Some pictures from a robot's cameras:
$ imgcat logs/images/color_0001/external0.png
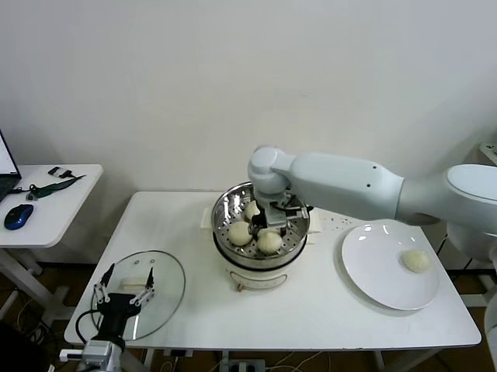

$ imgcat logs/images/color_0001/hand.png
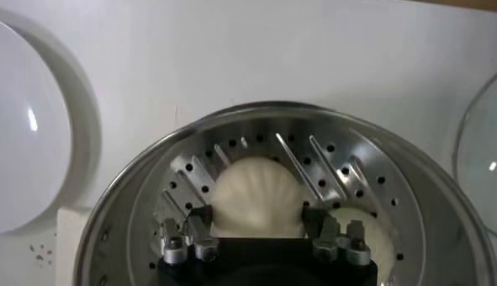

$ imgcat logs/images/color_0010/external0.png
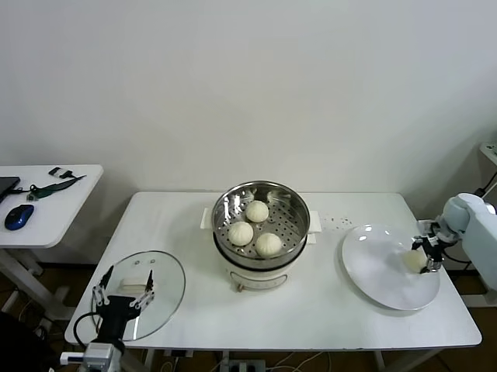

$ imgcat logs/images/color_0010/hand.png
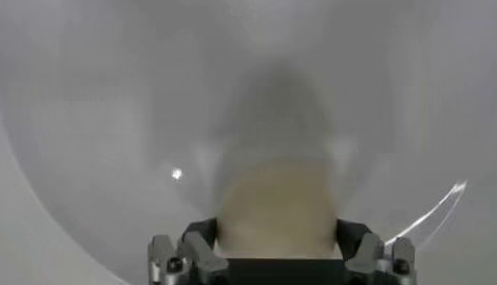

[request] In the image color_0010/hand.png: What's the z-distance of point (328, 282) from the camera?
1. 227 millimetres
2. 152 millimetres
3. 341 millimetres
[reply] 2
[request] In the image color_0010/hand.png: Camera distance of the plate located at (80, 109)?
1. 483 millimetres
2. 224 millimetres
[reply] 2
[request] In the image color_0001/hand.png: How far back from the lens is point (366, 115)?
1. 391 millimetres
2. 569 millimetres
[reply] 1
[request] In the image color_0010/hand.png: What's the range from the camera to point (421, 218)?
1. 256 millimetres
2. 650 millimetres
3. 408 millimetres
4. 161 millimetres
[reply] 1
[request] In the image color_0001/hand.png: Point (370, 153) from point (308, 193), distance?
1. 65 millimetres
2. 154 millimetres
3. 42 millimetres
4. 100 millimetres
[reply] 1
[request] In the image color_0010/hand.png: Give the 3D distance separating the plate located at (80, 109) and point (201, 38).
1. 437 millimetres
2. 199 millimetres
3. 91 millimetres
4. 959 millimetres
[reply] 3
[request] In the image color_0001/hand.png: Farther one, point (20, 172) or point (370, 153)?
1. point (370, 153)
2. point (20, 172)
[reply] 2
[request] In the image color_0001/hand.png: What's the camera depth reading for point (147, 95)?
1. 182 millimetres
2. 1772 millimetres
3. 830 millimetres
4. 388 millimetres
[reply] 4
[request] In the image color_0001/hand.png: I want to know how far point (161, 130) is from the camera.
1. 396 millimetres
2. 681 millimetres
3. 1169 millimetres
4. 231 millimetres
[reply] 1
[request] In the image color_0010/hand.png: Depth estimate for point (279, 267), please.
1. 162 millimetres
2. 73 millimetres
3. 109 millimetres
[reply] 1
